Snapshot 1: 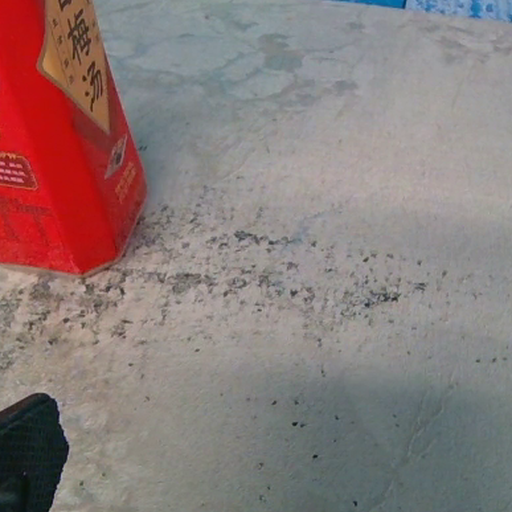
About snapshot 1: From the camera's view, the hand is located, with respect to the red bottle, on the right.
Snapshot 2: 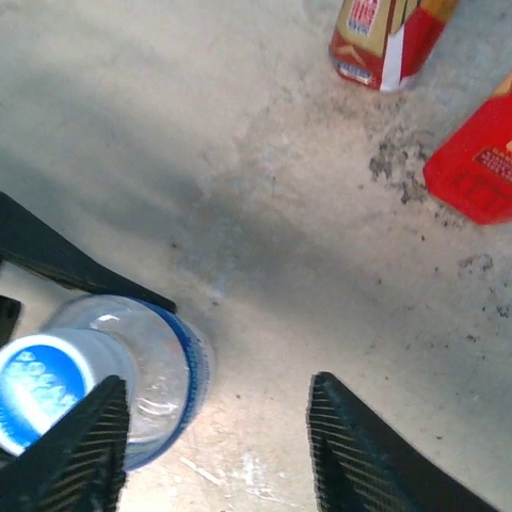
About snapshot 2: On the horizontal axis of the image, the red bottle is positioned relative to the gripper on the right.
